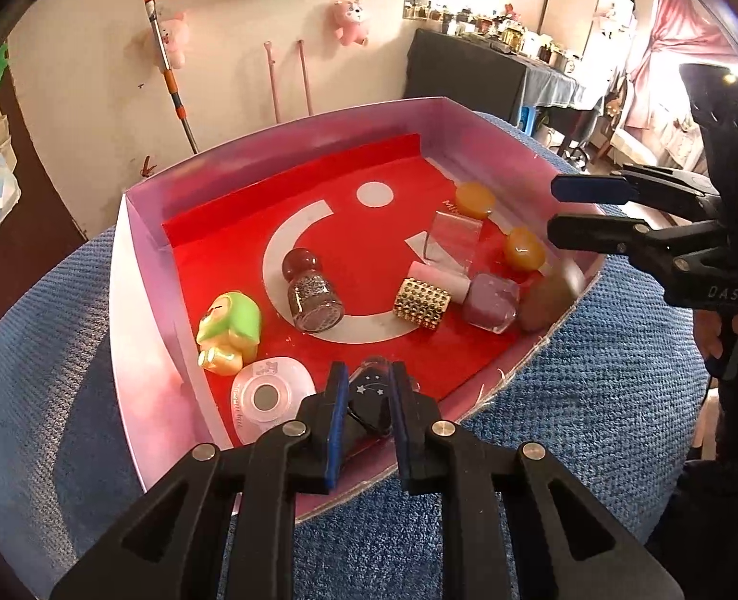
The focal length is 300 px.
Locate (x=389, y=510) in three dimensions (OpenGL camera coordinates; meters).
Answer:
(0.011, -0.111, -0.128)

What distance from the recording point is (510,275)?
21.2cm

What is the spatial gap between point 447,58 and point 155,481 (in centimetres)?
157.3

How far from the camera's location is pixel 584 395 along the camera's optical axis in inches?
6.41

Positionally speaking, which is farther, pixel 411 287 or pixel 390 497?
pixel 411 287

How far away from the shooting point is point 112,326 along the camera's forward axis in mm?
99

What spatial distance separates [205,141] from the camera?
3.258 ft

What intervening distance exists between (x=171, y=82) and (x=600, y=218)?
3.828 ft

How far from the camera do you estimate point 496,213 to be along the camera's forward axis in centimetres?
25.4

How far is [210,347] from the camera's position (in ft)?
0.455

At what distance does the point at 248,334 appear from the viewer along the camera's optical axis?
0.144 m

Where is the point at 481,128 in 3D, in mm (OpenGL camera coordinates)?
(109, 164, -236)

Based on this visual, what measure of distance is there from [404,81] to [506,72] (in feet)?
2.097

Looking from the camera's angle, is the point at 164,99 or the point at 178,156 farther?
the point at 178,156

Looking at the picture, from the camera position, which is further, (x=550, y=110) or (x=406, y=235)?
(x=550, y=110)

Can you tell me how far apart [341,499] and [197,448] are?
2.50 inches

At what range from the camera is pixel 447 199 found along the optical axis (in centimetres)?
25.2

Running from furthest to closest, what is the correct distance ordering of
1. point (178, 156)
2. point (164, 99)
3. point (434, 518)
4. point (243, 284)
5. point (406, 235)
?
point (178, 156) → point (164, 99) → point (406, 235) → point (243, 284) → point (434, 518)

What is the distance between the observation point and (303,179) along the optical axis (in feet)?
0.771

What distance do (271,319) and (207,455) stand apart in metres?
0.125

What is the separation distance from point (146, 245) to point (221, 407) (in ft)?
0.436

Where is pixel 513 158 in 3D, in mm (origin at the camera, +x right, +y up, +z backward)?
(132, 128, -225)

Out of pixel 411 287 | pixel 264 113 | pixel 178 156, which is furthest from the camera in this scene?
pixel 264 113
